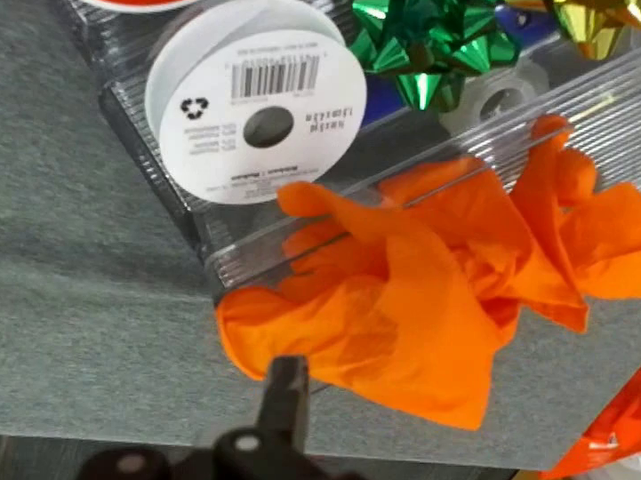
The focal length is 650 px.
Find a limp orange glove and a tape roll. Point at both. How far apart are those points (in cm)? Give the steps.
Limp orange glove: at (420, 268), depth ≈ 22.8 cm
Tape roll: at (258, 126), depth ≈ 23.8 cm
Difference across the image ≈ 7.9 cm
Depth difference = 23.8 − 22.8 = 1.0 cm
Straight-line distance = √(difference across the image² + depth difference²) = √(7.9² + 1.0²) = 8.0 cm
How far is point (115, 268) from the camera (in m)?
0.340
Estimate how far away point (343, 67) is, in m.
0.229
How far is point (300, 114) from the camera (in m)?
0.240
